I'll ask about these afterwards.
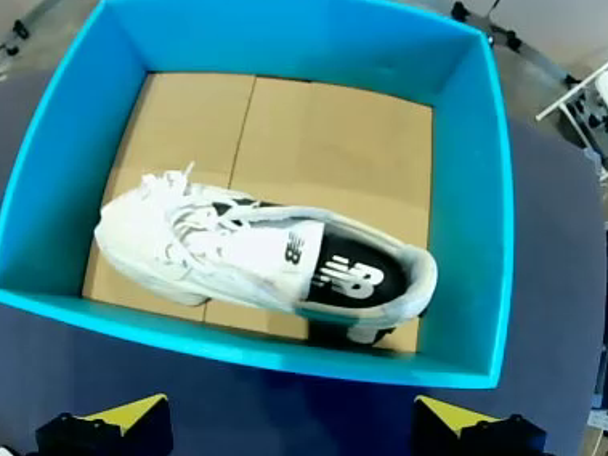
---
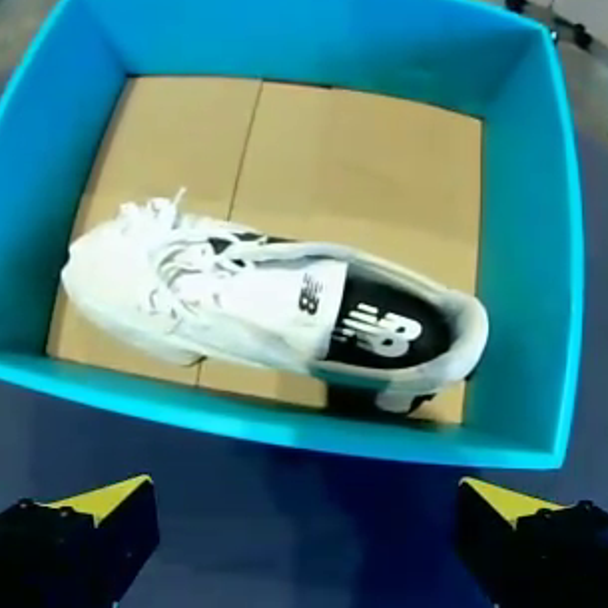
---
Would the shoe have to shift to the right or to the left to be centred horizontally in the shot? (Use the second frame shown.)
right
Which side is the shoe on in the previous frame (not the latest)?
left
